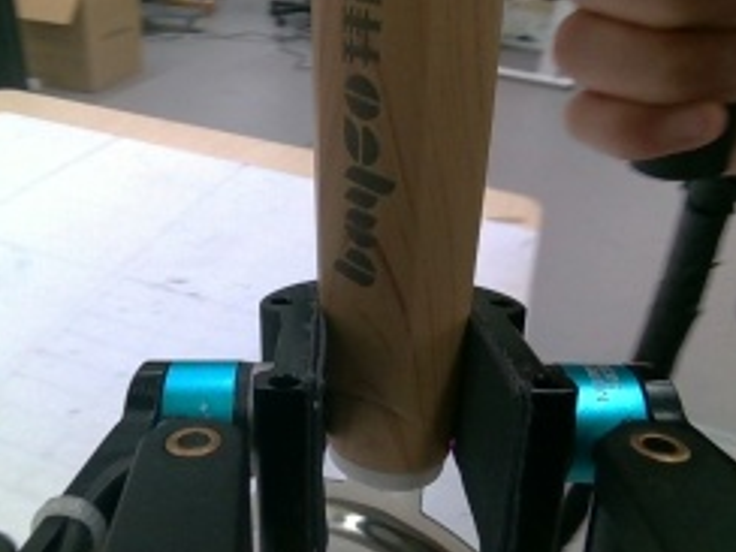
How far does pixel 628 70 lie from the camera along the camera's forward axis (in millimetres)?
173

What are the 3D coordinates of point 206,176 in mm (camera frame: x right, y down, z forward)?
(-134, -82, 536)

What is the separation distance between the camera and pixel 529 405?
77 mm

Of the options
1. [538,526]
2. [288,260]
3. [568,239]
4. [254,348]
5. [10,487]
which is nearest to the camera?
[538,526]

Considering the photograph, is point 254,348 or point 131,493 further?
point 254,348

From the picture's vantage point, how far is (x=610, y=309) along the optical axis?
5.430 feet

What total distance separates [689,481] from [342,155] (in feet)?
0.178

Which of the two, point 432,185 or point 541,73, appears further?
point 541,73

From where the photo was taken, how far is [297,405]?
0.077 m

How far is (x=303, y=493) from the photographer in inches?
3.14

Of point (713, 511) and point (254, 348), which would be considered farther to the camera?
point (254, 348)

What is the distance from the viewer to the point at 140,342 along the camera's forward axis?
1.139ft

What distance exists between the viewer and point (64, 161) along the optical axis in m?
0.526

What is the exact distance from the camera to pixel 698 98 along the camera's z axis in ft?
0.568

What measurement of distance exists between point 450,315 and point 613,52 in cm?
11.3

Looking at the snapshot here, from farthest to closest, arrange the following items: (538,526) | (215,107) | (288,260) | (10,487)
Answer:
(215,107) → (288,260) → (10,487) → (538,526)

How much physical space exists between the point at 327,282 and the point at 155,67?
9.928ft

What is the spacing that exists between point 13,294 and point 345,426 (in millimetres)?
336

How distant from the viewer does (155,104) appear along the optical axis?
2.458m

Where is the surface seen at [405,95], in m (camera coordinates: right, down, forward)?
(0.004, -0.022, 0.082)

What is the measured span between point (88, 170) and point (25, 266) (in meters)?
0.147

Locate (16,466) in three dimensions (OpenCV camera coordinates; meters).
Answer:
(-0.152, 0.082, 0.268)

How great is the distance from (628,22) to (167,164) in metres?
0.443
